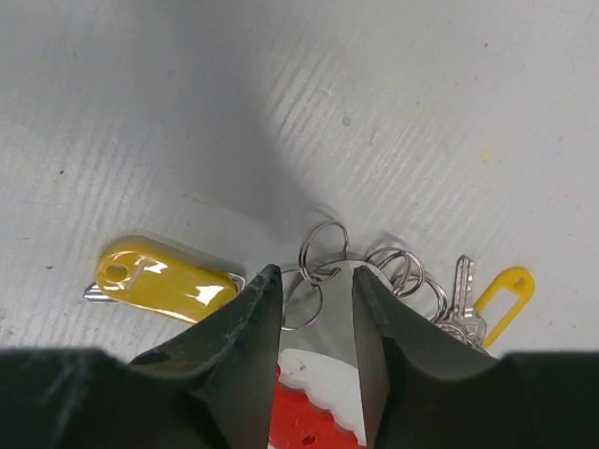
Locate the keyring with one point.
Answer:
[326, 244]

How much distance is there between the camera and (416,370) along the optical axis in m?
0.06

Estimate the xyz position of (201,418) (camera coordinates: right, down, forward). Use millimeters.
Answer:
(-12, 23, 54)

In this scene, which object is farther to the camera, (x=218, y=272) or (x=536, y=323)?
(x=536, y=323)

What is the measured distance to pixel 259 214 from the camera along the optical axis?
15.3 cm

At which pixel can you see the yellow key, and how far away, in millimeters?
(167,278), 152 millimeters

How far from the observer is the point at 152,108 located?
0.13 metres

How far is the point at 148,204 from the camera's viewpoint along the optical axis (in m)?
0.14

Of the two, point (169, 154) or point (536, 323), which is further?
point (536, 323)

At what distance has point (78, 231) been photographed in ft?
0.46

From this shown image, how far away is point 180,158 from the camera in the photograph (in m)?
0.14

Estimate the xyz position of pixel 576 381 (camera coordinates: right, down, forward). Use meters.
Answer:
(0.021, 0.012, 0.032)

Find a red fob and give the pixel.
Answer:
(320,435)

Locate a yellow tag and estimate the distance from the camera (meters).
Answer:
[504, 293], 0.205 meters

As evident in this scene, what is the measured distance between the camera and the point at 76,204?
0.14 metres

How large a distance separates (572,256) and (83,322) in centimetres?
21.4

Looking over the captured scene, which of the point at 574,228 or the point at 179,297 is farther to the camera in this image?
the point at 574,228

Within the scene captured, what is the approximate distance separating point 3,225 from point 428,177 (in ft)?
0.46

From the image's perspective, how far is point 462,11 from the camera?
0.14 m

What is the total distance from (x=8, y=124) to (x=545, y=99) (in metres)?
0.18

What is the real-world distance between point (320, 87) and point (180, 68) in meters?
0.04
